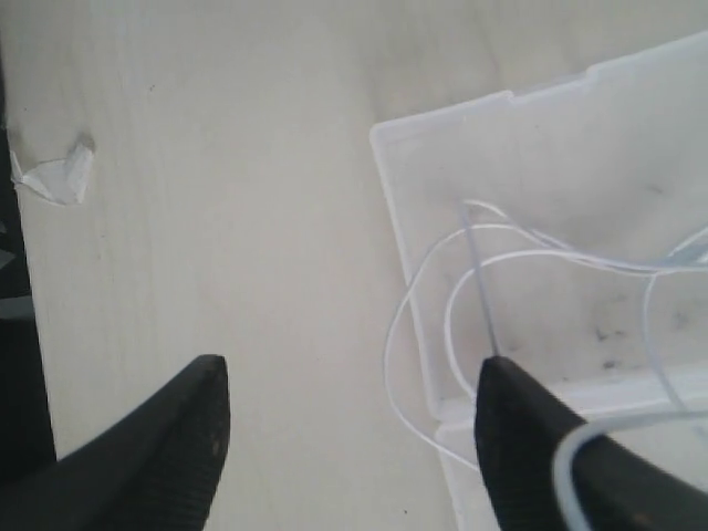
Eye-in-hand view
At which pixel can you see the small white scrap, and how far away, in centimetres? (53,177), 22 centimeters
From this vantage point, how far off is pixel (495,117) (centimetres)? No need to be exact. 18
